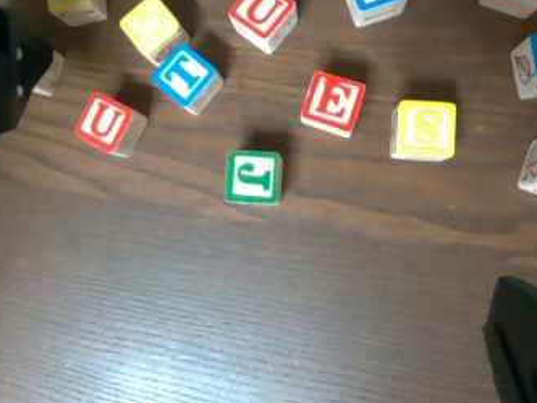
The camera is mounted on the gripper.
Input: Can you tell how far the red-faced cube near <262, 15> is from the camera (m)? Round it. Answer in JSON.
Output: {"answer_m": 0.31}
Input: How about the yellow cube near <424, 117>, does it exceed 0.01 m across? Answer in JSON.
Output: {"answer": true}
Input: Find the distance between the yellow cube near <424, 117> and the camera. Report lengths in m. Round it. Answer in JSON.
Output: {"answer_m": 0.29}
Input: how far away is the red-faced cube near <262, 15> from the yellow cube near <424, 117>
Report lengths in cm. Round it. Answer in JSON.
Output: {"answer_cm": 11}
